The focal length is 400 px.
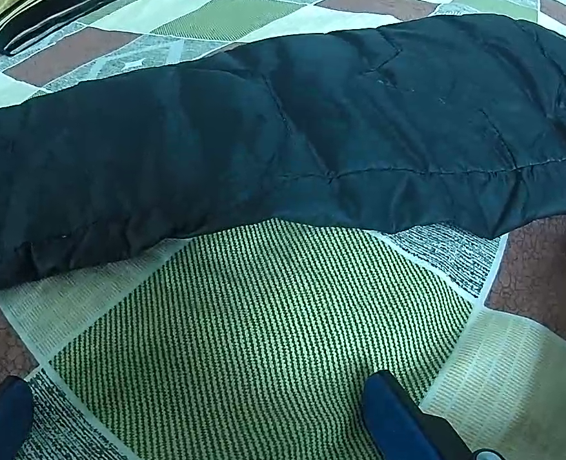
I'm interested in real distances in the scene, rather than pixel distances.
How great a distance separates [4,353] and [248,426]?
90 millimetres

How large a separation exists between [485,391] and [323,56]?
0.580 feet

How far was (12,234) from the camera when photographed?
0.132 metres

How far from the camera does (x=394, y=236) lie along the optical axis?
5.73 inches

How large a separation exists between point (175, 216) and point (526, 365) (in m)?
0.136

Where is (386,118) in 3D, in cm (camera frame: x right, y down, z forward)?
(4.8, -5.0, 17.1)

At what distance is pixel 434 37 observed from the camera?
213 mm

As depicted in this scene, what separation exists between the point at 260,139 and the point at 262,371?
0.092 meters

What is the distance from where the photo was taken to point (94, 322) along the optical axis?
0.396 feet

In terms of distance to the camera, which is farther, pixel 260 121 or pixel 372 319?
pixel 260 121

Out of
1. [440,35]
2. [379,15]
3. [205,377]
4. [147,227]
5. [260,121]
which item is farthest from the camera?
[379,15]

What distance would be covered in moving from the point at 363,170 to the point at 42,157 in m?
0.141

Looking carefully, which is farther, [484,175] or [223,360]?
[484,175]

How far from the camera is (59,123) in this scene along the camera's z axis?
0.562 ft

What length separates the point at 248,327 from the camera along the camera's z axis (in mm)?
121

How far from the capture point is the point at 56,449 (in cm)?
9.0

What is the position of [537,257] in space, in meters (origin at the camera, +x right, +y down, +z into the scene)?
(0.107, 0.008, 0.140)

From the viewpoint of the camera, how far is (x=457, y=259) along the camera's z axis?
0.457 feet

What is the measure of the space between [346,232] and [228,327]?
5.6 centimetres

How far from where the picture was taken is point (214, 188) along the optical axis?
5.68 inches

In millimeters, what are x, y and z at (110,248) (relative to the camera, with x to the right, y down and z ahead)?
(-62, 6, 134)

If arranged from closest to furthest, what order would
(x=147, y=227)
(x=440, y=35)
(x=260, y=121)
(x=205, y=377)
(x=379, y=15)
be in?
(x=205, y=377) → (x=147, y=227) → (x=260, y=121) → (x=440, y=35) → (x=379, y=15)
